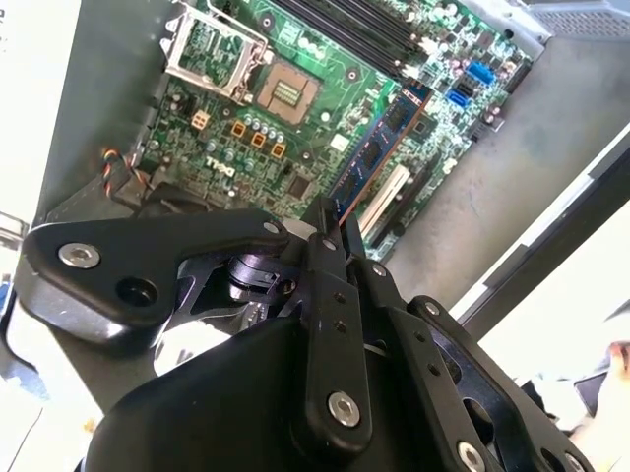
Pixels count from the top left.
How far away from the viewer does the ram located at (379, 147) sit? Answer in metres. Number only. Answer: 0.148
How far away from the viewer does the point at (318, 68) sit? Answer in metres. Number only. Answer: 0.304
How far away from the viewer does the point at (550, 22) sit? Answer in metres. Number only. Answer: 0.272
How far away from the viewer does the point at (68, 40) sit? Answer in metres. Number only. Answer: 0.166
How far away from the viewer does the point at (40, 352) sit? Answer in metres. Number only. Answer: 0.068
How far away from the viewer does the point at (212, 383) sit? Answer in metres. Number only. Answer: 0.065
